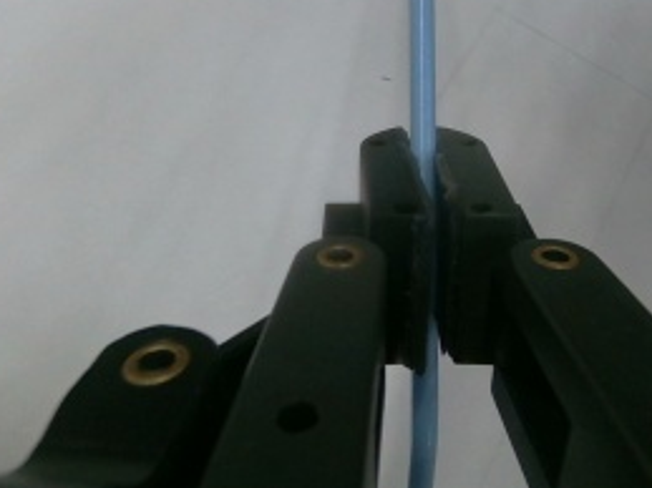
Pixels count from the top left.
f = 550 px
Of the spot at (466, 227) and the spot at (446, 451), is the latter farther from the camera? Return a boolean.
true
Checking: how far is the spot at (174, 18) from the spot at (466, 227) (mm)? A rough figure will do. Number only.
219
distance camera the spot at (479, 127)
Answer in mm. A rough figure will do. Number only.
241
Let me check the distance from the spot at (479, 127) to the spot at (550, 371). Answer in mm. A rough figure will do. Number only.
194
Figure out whether the spot at (91, 252) or the spot at (550, 371) is nearer the camera.
spot at (550, 371)
